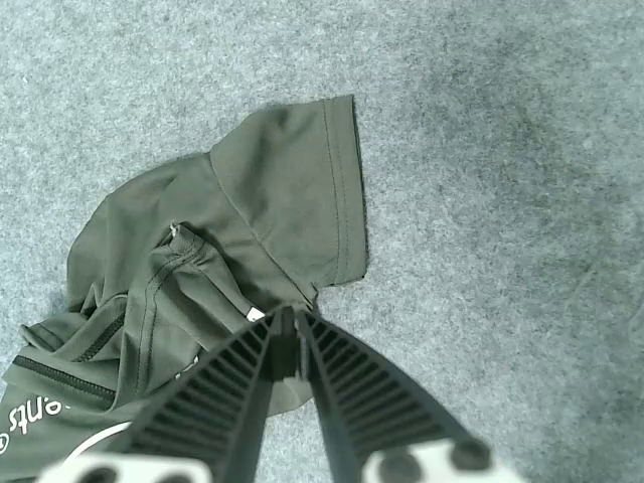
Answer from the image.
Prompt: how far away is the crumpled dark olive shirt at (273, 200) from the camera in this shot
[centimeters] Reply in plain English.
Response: I'd estimate 28.5 centimetres.

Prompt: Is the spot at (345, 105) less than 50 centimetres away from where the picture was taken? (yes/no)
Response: Yes

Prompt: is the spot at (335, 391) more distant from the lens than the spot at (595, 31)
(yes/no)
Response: No

